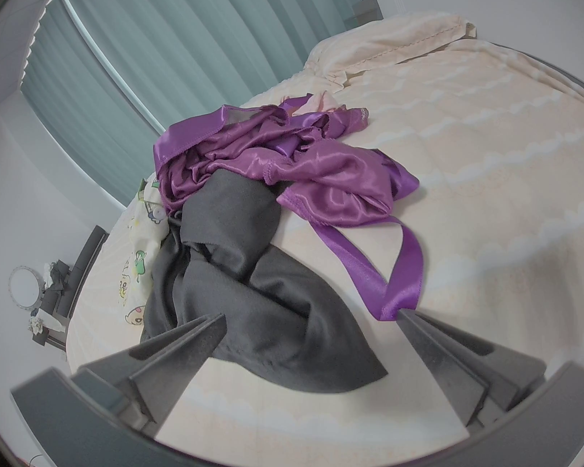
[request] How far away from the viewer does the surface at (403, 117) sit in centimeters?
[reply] Around 18.3 centimetres.
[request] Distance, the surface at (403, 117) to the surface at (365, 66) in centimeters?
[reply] Best guess: 26.6 centimetres.
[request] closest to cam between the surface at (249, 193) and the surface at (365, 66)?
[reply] Going with the surface at (249, 193).
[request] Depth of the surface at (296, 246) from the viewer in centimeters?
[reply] Its depth is about 16.0 centimetres.
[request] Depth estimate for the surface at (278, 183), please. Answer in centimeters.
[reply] Somewhere near 16.8 centimetres.
